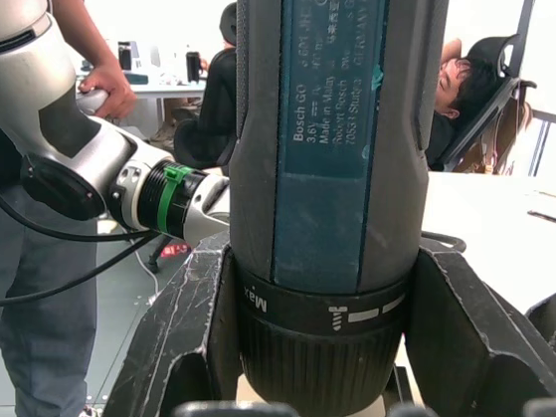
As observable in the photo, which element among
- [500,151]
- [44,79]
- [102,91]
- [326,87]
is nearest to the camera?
[326,87]

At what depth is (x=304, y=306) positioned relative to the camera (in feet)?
0.228

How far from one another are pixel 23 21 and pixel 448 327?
275 millimetres

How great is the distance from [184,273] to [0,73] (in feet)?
0.770

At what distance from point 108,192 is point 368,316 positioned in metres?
0.256

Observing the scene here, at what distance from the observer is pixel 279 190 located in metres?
0.066

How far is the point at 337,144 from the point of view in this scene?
0.062m

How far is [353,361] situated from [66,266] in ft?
2.325

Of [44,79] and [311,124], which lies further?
[44,79]

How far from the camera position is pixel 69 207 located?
0.284 metres

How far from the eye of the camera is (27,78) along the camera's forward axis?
23.9 centimetres

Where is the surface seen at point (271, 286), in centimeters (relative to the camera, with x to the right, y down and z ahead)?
(-0.1, 1.4, 7.1)

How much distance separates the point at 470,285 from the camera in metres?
0.066

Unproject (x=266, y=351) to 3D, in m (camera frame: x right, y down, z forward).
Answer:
(-0.002, 0.029, 0.078)

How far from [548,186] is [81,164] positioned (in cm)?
56.6

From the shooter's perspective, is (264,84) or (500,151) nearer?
(264,84)

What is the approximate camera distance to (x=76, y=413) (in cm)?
83.3

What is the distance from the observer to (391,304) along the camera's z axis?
0.074 metres

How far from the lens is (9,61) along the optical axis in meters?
0.229

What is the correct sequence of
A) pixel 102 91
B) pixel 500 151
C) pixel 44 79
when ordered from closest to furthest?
pixel 44 79 → pixel 102 91 → pixel 500 151

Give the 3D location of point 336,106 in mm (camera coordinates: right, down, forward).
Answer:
(9, -16, 60)

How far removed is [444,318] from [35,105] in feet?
0.897
